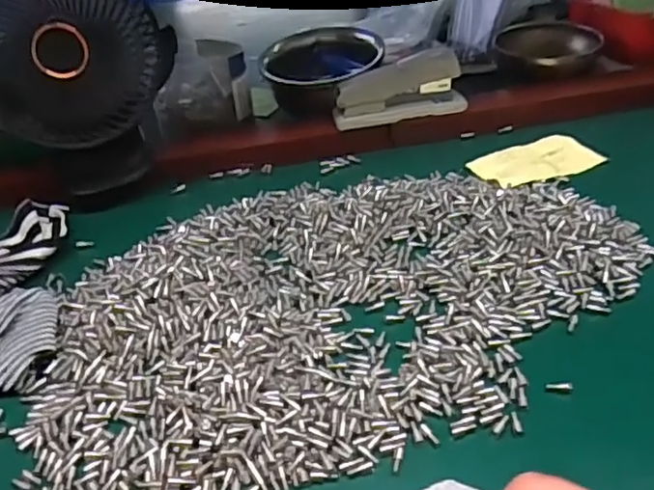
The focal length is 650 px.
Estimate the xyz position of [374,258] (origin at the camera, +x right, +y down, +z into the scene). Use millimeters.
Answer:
(35, 10, 482)

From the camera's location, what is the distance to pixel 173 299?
0.449 metres

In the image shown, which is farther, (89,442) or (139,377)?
(139,377)

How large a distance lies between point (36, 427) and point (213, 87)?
0.374m

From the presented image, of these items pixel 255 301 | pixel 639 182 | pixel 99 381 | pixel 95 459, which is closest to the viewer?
pixel 95 459

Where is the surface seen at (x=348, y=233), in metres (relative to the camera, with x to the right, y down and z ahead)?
(0.016, -0.009, 0.500)

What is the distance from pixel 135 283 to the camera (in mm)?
461

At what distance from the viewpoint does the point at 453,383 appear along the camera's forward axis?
0.375m

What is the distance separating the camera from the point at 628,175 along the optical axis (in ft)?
1.828

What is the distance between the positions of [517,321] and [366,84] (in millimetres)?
284

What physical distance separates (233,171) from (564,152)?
0.302 metres

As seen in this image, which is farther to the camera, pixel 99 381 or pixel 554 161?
pixel 554 161

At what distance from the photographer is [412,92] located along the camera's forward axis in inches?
23.92

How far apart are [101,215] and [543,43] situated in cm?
49.4

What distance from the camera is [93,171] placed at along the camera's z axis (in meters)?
0.544

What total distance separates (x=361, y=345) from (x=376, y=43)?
14.46 inches

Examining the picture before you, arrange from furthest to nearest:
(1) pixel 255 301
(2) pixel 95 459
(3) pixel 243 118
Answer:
(3) pixel 243 118, (1) pixel 255 301, (2) pixel 95 459

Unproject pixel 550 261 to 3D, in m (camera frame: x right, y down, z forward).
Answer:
(0.155, 0.012, 0.453)

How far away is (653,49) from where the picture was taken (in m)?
0.645

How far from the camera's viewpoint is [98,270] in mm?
493

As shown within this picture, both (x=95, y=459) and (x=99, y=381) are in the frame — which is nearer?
(x=95, y=459)

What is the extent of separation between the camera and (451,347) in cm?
39.5

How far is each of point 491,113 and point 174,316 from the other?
0.453 metres
